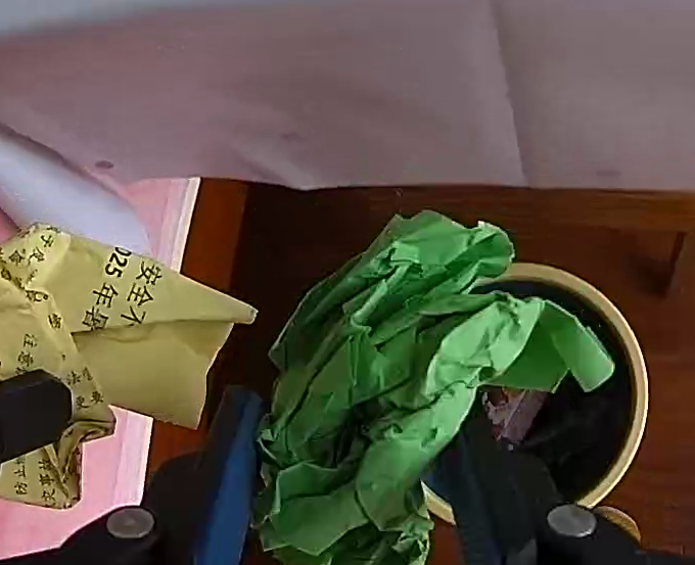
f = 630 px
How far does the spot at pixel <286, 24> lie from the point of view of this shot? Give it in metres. about 0.182 m
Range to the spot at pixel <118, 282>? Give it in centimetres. about 15.0 cm
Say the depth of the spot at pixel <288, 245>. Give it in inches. about 35.2 in
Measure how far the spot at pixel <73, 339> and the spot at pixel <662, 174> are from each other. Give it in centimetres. about 20.9 cm
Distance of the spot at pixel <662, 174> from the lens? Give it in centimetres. about 21.5 cm
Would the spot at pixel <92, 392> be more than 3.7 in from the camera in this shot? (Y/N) Y
